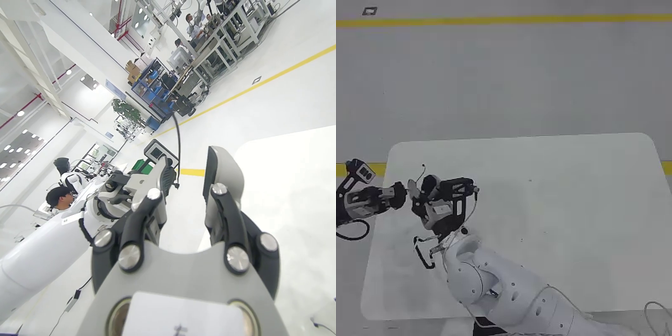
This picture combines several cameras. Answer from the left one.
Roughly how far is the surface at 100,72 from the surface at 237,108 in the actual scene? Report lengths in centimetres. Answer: 421.2 cm.
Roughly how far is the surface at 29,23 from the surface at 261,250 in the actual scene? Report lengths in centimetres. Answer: 658.4 cm.
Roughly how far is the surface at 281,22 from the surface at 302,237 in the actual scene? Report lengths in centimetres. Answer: 407.5 cm.
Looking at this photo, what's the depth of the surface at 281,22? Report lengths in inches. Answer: 89.6 in.
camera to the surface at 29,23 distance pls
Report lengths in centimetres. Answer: 390.5 cm.
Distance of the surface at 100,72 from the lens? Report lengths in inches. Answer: 166.2 in.
